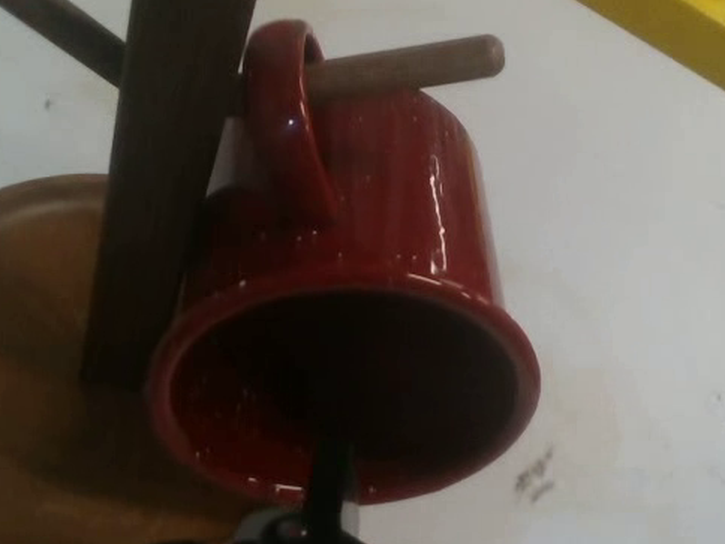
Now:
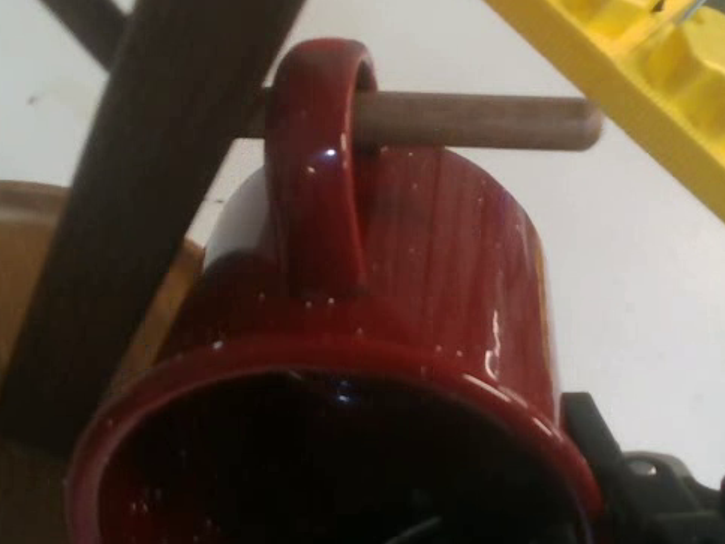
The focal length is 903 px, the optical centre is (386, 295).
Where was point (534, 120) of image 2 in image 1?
[447, 61]
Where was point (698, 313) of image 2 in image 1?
[685, 170]
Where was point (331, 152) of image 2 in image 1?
[295, 119]
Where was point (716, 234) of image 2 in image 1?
[696, 91]
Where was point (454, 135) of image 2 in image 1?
[389, 84]
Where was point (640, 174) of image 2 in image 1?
[614, 48]
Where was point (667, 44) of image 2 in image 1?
out of view
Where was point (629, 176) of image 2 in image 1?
[604, 52]
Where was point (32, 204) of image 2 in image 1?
[72, 193]
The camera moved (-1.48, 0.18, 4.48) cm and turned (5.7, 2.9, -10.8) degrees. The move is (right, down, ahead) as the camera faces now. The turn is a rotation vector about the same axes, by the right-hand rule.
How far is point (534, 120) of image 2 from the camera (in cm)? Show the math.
In image 1: (447, 61)
Lens distortion: small
Corrected for the turn = (447, 61) rotated by (-5.7, -2.9, 10.8) degrees = (434, 166)
Shift in x = 434 − 534 = -100 px
Pixels from centre = 434 − 386 = 48 px
Depth = (focal length × move right − pixels from centre × move ahead) ÷ shift = (903 × (-1.48) − 48 × 4.48) ÷ (-100) = (-1336.44 − 215.04) ÷ (-100) = -1551.48 ÷ (-100) = 15.5 cm
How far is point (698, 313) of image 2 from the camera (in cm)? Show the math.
In image 1: (685, 170)
Lens distortion: small
Corrected for the turn = (685, 170) rotated by (-5.7, -2.9, 10.8) degrees = (643, 314)
Shift in x = 643 − 698 = -55 px
Pixels from centre = 643 − 386 = 257 px
Depth = (focal length × move right − pixels from centre × move ahead) ÷ shift = (903 × (-1.48) − 257 × 4.48) ÷ (-55) = (-1336.44 − 1151.36) ÷ (-55) = -2487.8 ÷ (-55) = 45.2 cm
